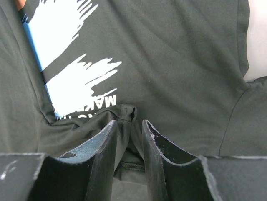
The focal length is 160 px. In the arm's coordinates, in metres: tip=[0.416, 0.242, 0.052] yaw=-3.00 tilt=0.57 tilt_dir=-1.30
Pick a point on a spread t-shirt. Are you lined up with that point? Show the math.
Spread t-shirt: pixel (179, 62)
Where the gripper would land: (131, 116)
Error right in the image ≈ 0.045 m
Error up in the image ≈ 0.052 m
Image right, in the arm's axes = (cos(yaw), sin(yaw)) = (cos(-3.00), sin(-3.00)) = (-0.990, -0.141)
Image up, in the arm's axes = (-sin(yaw), cos(yaw)) = (0.141, -0.990)
Move = error right × image right + error up × image up = 0.045 × (-0.990, -0.141) + 0.052 × (0.141, -0.990) = (-0.037, -0.058) m
New position = tip + move = (0.416, 0.242) + (-0.037, -0.058) = (0.379, 0.184) m
Distance to move = √((-0.037)² + (-0.058)²) = 0.069 m
Lined up (within 0.02 m)? 0.069 ≥ 0.02, so no
